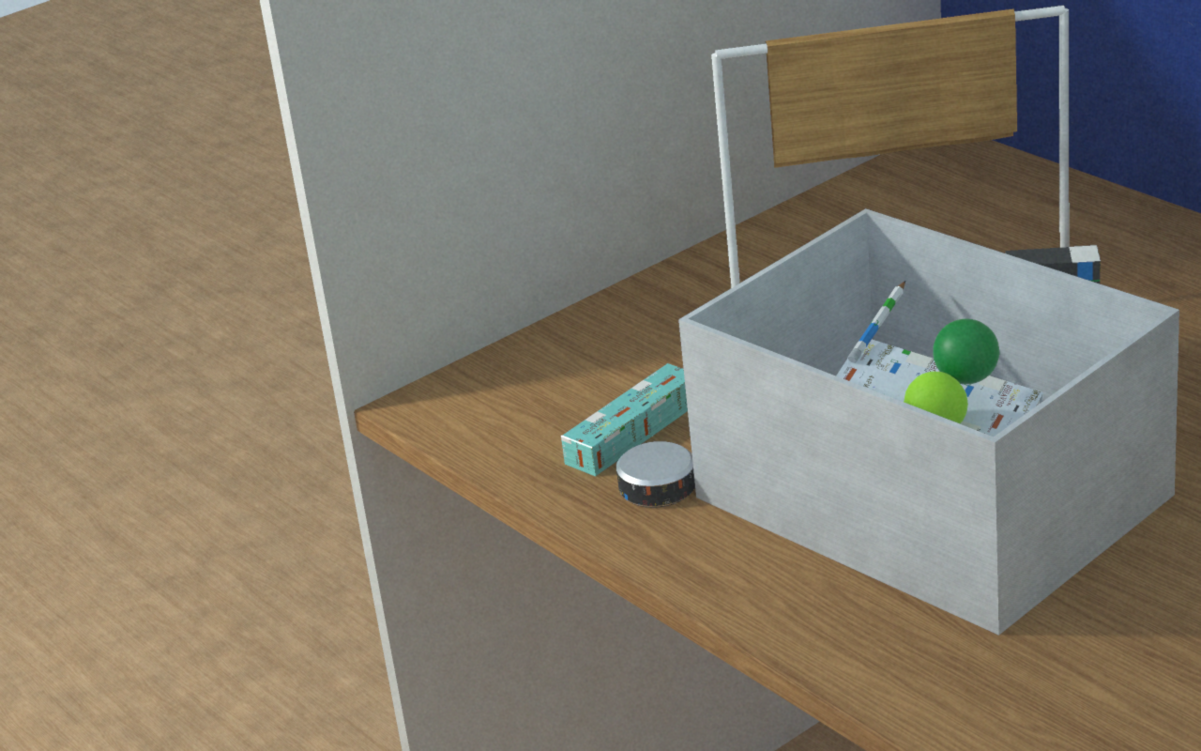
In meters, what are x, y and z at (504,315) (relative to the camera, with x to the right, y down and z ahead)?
(-0.117, -0.073, 2.815)

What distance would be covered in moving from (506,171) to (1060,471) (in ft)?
2.742

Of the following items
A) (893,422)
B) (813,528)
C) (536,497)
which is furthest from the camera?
(536,497)

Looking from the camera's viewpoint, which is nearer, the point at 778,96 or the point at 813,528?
the point at 813,528

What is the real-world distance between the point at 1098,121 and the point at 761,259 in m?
0.481

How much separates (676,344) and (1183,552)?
27.88 inches

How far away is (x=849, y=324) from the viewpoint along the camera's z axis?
8.433 ft

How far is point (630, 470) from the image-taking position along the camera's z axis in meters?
2.473

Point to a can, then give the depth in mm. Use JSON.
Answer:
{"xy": [656, 474], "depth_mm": 2461}

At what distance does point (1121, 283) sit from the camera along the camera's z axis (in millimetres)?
2781

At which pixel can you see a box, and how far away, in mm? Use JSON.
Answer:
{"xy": [626, 421], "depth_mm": 2553}

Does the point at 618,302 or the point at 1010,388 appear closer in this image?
the point at 1010,388

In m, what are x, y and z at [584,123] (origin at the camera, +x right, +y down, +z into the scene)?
(-0.020, -0.305, 2.792)

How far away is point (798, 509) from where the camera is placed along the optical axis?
235.9cm

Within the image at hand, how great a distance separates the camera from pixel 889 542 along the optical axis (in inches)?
89.63

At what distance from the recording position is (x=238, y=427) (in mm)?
4447

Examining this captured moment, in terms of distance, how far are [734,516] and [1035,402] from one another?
1.105ft

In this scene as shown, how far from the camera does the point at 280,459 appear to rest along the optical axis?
4.330 m

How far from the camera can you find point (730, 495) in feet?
7.981
